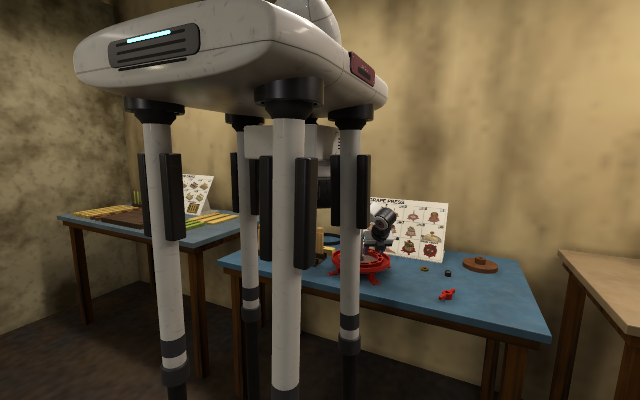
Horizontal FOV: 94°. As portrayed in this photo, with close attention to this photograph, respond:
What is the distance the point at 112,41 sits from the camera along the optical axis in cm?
43.3

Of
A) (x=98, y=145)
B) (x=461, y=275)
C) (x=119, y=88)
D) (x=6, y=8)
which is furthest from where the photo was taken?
(x=98, y=145)

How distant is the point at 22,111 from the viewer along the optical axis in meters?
2.062

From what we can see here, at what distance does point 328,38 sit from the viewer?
0.393 meters

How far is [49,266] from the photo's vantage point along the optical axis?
7.454 feet

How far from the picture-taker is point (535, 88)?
4.452ft

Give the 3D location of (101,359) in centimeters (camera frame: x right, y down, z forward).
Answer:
(-133.9, 97.7, 183.1)

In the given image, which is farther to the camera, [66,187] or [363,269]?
[66,187]

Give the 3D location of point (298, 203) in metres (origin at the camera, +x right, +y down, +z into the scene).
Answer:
(-0.032, 0.005, 0.441)

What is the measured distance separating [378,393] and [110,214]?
6.599ft

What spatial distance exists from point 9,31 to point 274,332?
9.195ft

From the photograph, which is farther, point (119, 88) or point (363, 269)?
point (363, 269)

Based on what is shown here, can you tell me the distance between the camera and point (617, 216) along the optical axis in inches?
51.11

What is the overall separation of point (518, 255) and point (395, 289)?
0.777 metres

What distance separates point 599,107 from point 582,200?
40.2 centimetres

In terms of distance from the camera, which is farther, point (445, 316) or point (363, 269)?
point (363, 269)

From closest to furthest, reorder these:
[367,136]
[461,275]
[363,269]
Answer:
[363,269] → [461,275] → [367,136]

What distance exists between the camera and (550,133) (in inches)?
53.43

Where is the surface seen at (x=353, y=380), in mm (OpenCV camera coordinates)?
(86, 464, 769)

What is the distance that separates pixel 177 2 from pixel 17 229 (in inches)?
77.80

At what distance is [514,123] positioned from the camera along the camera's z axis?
1.411 metres

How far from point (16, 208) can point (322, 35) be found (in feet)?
8.934

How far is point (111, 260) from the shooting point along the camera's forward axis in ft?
8.779
